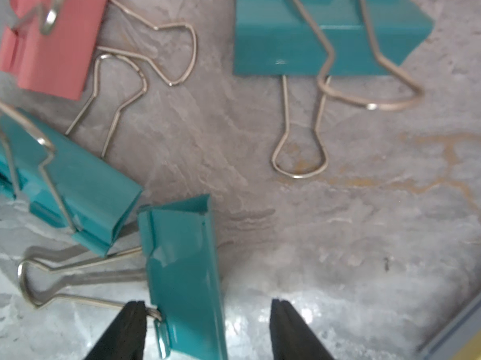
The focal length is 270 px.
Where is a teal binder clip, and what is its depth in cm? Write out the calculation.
Pixel: (82, 197)
Endpoints: (27, 196), (65, 137)
Size in pixels = √((65 - 27)² + (196 - 137)²) = 70 px
Physical size ≈ 2.2 cm
Depth = focal length · physical size / size in pixels = 270 · 2.2 / 70 = 8.5 cm
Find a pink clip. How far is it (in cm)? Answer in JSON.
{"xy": [47, 58], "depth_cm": 7.9}
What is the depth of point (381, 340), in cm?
10.7
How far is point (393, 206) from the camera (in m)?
0.099
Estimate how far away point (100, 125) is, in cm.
9.7
